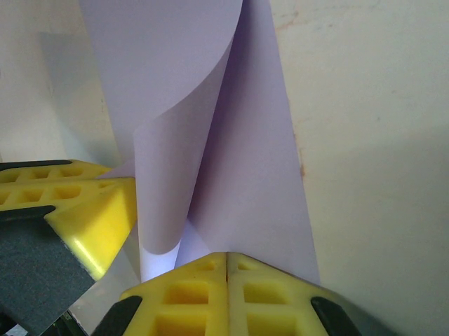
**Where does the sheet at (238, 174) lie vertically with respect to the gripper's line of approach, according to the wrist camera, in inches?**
up 1.3

